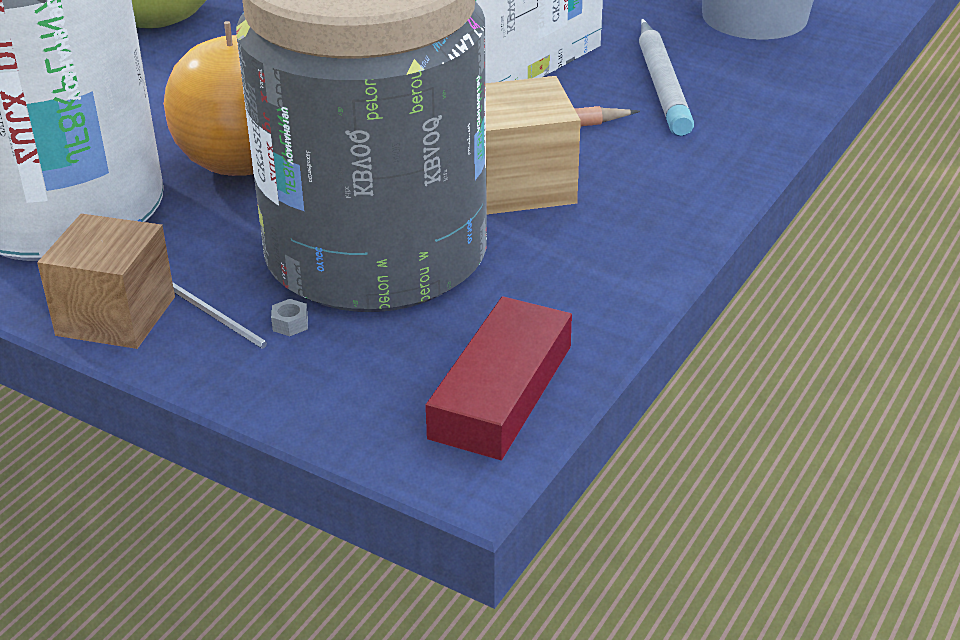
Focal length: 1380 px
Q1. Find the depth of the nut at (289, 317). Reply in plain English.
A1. From where the picture was taken, the nut at (289, 317) is about 0.512 m away.

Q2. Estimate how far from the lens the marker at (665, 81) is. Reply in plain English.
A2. The z-distance from the camera to the marker at (665, 81) is 0.649 m.

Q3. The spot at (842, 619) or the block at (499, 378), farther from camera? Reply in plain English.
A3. Of the spot at (842, 619) and the block at (499, 378), the more distant from the viewpoint is the spot at (842, 619).

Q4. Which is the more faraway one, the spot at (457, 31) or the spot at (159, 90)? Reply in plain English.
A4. Seen from the camera, of the spot at (457, 31) and the spot at (159, 90) the further one is the spot at (159, 90).

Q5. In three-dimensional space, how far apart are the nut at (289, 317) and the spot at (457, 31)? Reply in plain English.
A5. The spot at (457, 31) lies at a distance from the nut at (289, 317) of about 0.122 m.

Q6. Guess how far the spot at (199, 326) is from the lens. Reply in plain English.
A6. In this image, the depth of the spot at (199, 326) is roughly 0.519 m.

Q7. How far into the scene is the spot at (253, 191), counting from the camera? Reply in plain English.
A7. The picture puts the spot at (253, 191) at a depth of 0.595 m.

